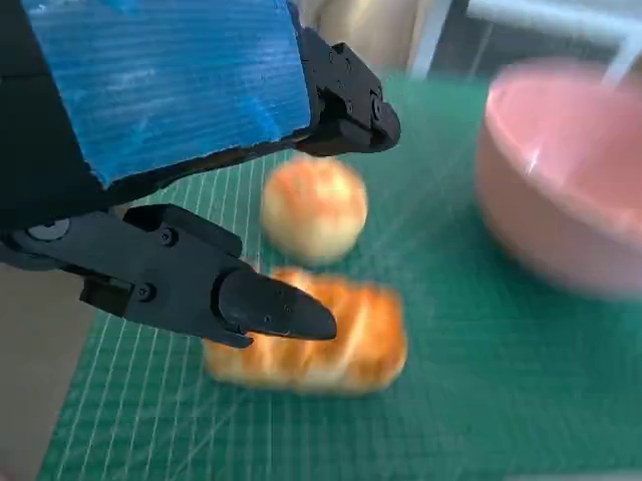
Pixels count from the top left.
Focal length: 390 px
<question>Estimate the distance that separates point (456, 208) and point (397, 73). (Unit: cm) Round it. Say it as you would aloud.</question>
<answer>twenty-three centimetres</answer>
<question>Answer this for the image: point (625, 25) closer to the camera than point (385, 395)? Return a boolean.</question>
<answer>false</answer>
<question>In this picture, how far from the camera is the mat @ (301, 426), in cm? Round it. Say it as you would aloud.</question>
<answer>twenty centimetres</answer>
<question>what depth is point (128, 304) at
(Unit: cm) Round it. Say it as you would aloud.</question>
<answer>eight centimetres</answer>
<question>From the camera, how far is point (577, 370), in cm? Round it. Say it as you would aloud.</question>
<answer>twenty-five centimetres</answer>
